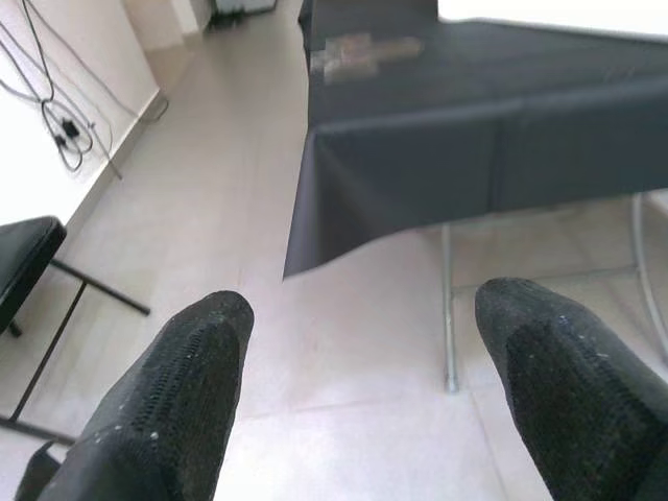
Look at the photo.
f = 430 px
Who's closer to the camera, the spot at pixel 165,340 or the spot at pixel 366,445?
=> the spot at pixel 165,340
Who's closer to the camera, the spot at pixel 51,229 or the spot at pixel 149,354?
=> the spot at pixel 149,354
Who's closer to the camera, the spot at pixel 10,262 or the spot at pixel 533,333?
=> the spot at pixel 533,333
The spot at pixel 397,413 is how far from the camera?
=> 89.3 cm
